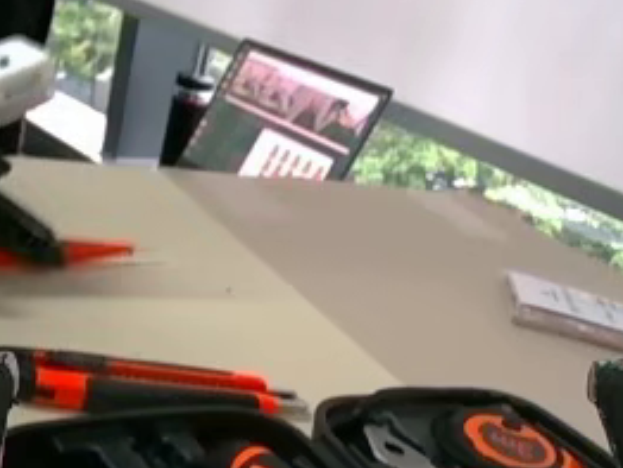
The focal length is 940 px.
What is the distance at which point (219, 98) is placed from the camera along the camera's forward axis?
1.246 metres

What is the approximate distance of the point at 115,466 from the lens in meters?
0.342

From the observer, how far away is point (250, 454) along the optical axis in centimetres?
37.1

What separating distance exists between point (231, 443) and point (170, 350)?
11.6 cm

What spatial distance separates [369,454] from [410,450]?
19mm

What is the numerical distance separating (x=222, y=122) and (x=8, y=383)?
113.7cm

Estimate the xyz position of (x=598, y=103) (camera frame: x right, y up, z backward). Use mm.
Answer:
(292, 131, -1008)

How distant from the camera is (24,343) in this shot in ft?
1.487

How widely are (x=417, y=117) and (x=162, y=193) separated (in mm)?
458

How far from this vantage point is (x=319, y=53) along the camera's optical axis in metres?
1.269

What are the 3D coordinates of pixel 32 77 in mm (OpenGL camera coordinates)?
(-143, 80, -487)

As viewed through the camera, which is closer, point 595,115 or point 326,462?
point 326,462

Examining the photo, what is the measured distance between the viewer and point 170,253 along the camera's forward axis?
2.064 ft

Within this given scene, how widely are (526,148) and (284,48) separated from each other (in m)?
0.401

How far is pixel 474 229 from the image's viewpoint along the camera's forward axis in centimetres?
88.5

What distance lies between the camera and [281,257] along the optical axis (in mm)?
676

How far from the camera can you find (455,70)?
112.8 cm

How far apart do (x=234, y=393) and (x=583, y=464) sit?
0.545 feet

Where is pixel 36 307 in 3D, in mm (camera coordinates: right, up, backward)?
(-145, -38, -492)
